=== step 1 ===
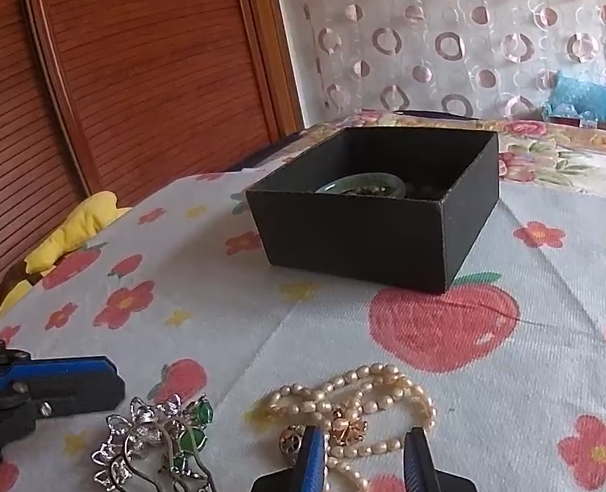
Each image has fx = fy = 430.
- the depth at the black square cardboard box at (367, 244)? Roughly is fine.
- 9 inches
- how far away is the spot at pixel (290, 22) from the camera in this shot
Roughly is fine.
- 87 inches
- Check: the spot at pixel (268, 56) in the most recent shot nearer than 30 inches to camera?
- No
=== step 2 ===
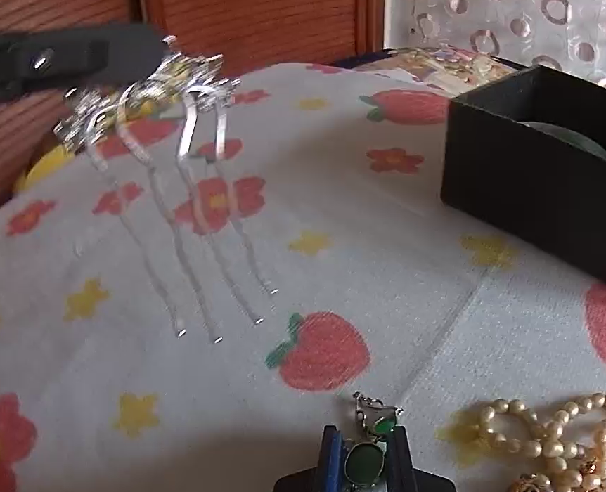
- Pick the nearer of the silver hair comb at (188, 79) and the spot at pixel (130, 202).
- The silver hair comb at (188, 79)
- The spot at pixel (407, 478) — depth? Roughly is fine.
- 3 inches
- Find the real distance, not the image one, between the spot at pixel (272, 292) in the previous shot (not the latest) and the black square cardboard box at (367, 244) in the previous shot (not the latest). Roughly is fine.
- 3 inches
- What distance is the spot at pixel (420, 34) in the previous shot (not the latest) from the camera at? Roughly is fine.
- 75 inches
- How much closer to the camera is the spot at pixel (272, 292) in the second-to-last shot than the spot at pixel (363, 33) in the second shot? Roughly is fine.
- 40 inches
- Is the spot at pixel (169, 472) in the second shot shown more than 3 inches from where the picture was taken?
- Yes
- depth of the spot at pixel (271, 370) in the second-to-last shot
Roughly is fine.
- 8 inches
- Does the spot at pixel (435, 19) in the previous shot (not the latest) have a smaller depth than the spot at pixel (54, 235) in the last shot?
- No
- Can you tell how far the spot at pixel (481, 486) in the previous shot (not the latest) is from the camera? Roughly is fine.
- 5 inches
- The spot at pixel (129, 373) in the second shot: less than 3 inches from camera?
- No
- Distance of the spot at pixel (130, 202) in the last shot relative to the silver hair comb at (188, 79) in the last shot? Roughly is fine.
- 6 inches
